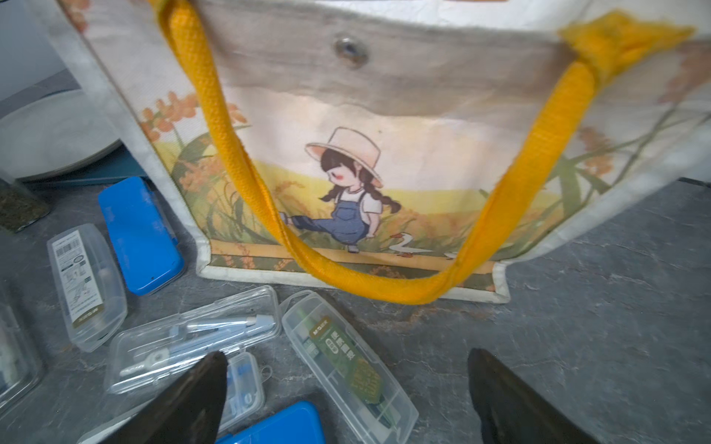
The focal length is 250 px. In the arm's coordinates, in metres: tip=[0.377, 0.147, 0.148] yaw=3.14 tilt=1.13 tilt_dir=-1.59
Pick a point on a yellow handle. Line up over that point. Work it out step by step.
Yellow handle: pixel (611, 43)
Spot straight below the gripper: (342, 395)
Gap right in the picture ~ 0.072 m
Gap up in the picture ~ 0.063 m
Picture right, in the arm's axes = (cos(yaw), sin(yaw)) = (cos(3.14), sin(3.14)) = (-1.000, 0.002)
Picture up, in the arm's axes = (-sin(yaw), cos(yaw)) = (-0.002, -1.000)
Move = gap right * picture right + gap up * picture up = 0.072 * (-1.000, 0.002) + 0.063 * (-0.002, -1.000) = (-0.072, -0.063) m
New position = tip + move = (0.377, 0.147) + (-0.072, -0.063) = (0.305, 0.084) m
Length of the move = sqrt((-0.072)**2 + (-0.063)**2) = 0.096 m
Already lined up (within 0.02 m)? 0.096 >= 0.02, so no
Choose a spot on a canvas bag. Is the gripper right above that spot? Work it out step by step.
Canvas bag: pixel (430, 114)
Spot straight below the gripper: (342, 395)
Gap right in the picture ~ 0.040 m
Gap up in the picture ~ 0.099 m
Picture right, in the arm's axes = (cos(yaw), sin(yaw)) = (cos(3.14), sin(3.14)) = (-1.000, 0.002)
Picture up, in the arm's axes = (-sin(yaw), cos(yaw)) = (-0.002, -1.000)
Move = gap right * picture right + gap up * picture up = 0.040 * (-1.000, 0.002) + 0.099 * (-0.002, -1.000) = (-0.040, -0.099) m
New position = tip + move = (0.377, 0.147) + (-0.040, -0.099) = (0.337, 0.048) m
Length of the move = sqrt((-0.040)**2 + (-0.099)**2) = 0.107 m
Lined up (within 0.02 m)? 0.107 >= 0.02, so no
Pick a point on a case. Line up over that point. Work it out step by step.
Case: pixel (154, 350)
Spot straight below the gripper: (342, 395)
Gap right in the picture ~ -0.162 m
Gap up in the picture ~ 0.029 m
Picture right, in the arm's axes = (cos(yaw), sin(yaw)) = (cos(3.14), sin(3.14)) = (-1.000, 0.002)
Picture up, in the arm's axes = (-sin(yaw), cos(yaw)) = (-0.002, -1.000)
Move = gap right * picture right + gap up * picture up = -0.162 * (-1.000, 0.002) + 0.029 * (-0.002, -1.000) = (0.162, -0.029) m
New position = tip + move = (0.377, 0.147) + (0.162, -0.029) = (0.539, 0.118) m
Length of the move = sqrt(0.162**2 + (-0.029)**2) = 0.165 m
Already lined up (within 0.02 m)? 0.165 >= 0.02, so no
